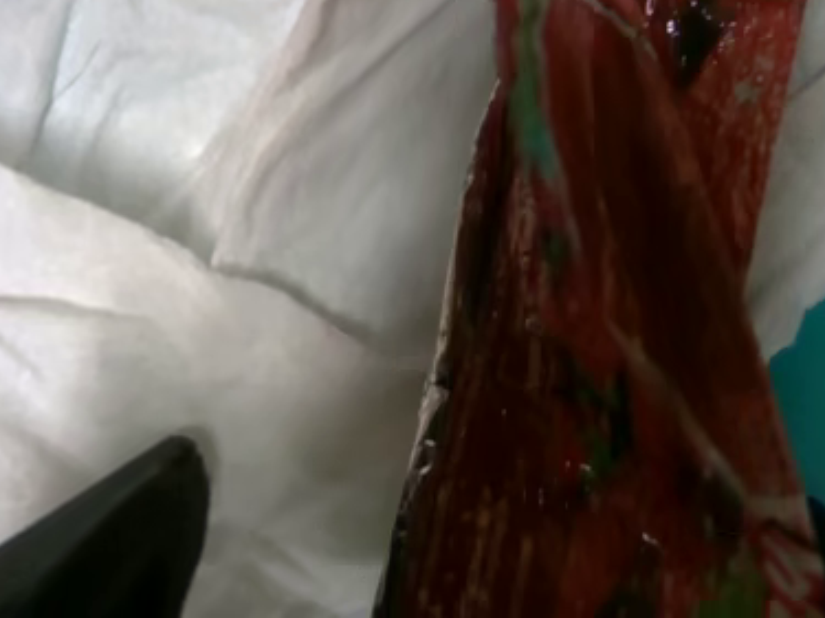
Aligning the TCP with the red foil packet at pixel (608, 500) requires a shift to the right.
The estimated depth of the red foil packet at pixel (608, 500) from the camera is 0.07 metres.
